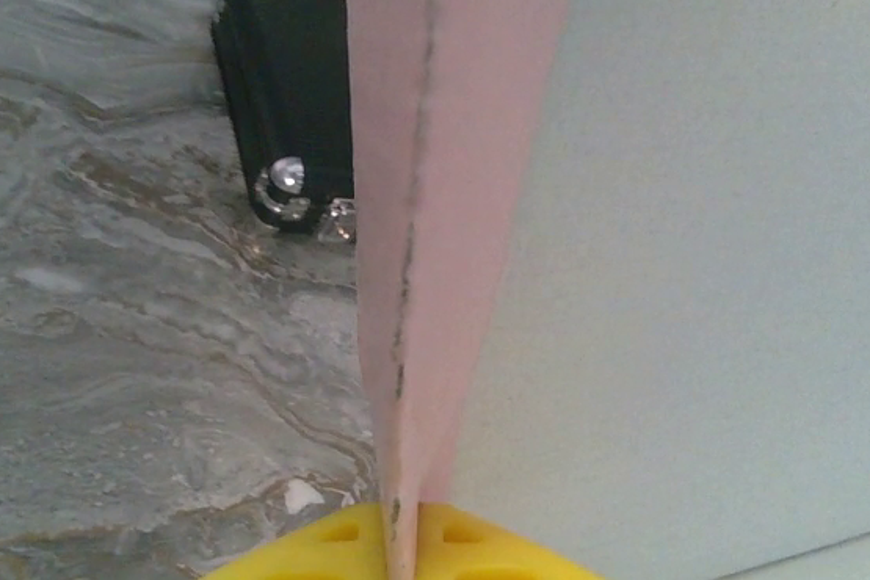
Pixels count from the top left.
> Compute the x-y correction (tool frame, no approach) needed to point the gripper at the black case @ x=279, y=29. Round it. Answer in a sentence.
Before approaching the black case, the arm must first move 8 centimetres left and 7 centimetres up.
> The black case: still ahead of the fingertips after they advance 70 centimetres in the direction they face?
no
